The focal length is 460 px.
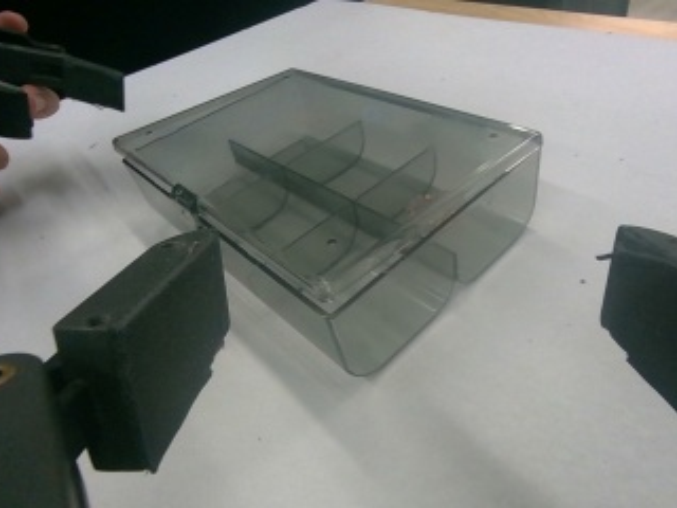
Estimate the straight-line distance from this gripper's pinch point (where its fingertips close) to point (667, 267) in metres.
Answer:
0.053

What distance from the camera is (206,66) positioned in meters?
0.498

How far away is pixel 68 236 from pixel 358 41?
1.074 feet

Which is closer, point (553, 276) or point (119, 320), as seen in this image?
point (119, 320)

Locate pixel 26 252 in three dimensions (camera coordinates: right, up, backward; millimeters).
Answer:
(-188, 1, -297)

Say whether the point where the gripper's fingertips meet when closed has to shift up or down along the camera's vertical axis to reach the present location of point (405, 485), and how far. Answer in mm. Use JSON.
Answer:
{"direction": "down", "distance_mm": 67}

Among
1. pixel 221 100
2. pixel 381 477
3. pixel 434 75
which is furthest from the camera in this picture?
pixel 434 75

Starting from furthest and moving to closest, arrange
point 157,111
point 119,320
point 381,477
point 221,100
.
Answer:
point 157,111 > point 221,100 > point 381,477 > point 119,320

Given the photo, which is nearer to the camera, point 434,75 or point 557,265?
point 557,265

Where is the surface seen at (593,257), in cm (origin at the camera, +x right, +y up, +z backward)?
(11.4, -0.1, -19.5)

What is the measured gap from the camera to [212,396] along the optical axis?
0.186m

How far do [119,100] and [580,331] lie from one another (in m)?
0.294

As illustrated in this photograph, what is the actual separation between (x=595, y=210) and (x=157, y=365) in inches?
8.44

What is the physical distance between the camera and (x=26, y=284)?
27.2 cm

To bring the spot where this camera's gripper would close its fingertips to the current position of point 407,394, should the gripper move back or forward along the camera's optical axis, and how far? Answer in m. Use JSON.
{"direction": "forward", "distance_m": 0.056}

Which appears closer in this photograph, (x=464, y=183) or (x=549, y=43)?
(x=464, y=183)

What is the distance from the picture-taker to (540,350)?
16.7 centimetres

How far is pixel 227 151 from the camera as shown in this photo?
11.70 inches

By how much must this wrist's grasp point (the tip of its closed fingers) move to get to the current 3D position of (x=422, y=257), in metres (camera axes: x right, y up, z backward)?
(0.010, 0.005, -0.051)

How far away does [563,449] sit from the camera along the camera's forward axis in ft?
0.459

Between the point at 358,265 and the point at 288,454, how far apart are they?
7.1 cm

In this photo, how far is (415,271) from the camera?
164 millimetres

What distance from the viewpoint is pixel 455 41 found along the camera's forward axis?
423 millimetres

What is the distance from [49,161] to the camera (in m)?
0.392

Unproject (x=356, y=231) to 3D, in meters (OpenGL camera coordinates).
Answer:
(0.010, 0.011, -0.228)

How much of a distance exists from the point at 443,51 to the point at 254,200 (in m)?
0.244

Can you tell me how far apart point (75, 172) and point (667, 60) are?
0.451 m
